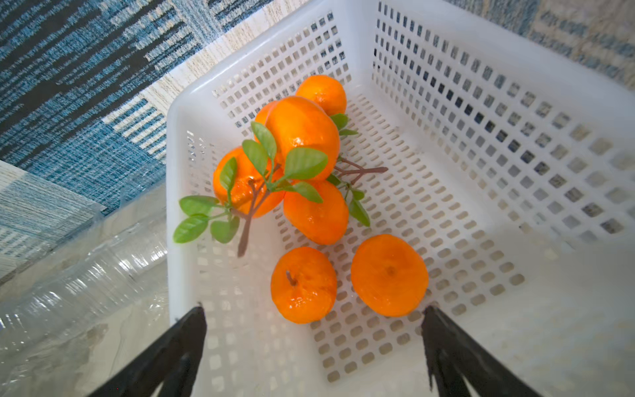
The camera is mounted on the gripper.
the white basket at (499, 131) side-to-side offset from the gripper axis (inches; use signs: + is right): 5.2
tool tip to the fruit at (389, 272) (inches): 3.3
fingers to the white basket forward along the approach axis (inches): 4.0
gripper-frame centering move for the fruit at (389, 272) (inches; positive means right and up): 2.1, -1.1
